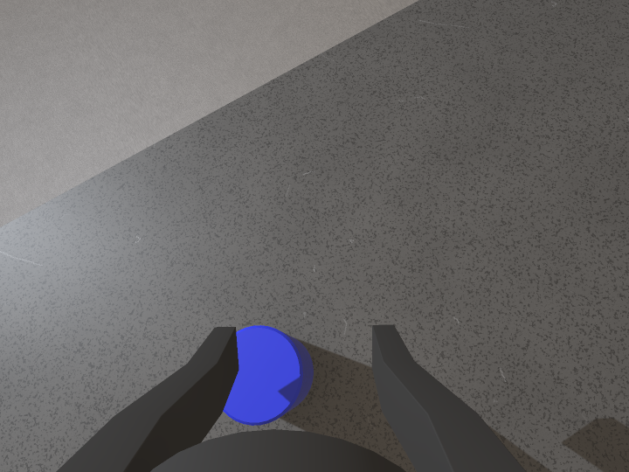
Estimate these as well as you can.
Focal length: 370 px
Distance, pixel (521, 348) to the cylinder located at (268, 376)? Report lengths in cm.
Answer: 15.8
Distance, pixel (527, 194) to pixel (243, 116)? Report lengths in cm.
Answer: 22.8
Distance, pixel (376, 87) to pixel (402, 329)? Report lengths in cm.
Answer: 19.6
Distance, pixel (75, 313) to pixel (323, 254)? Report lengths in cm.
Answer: 18.4
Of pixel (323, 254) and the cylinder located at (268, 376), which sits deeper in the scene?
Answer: pixel (323, 254)
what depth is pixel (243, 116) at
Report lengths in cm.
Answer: 30.9
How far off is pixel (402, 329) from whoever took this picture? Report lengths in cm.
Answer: 23.9
